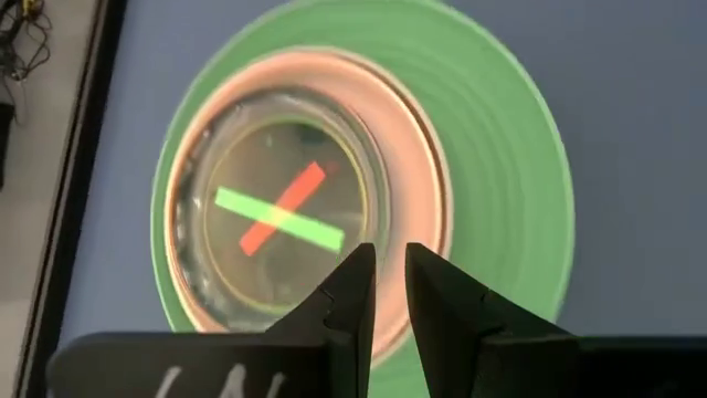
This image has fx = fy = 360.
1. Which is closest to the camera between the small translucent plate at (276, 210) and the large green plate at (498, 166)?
The large green plate
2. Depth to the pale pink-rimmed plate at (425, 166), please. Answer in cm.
18.0 cm
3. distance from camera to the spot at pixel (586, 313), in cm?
19.5 cm
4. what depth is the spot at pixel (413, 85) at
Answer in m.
0.194 m
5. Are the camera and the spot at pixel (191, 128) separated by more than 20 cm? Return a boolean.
True
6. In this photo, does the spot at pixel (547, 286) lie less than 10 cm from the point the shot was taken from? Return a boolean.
False
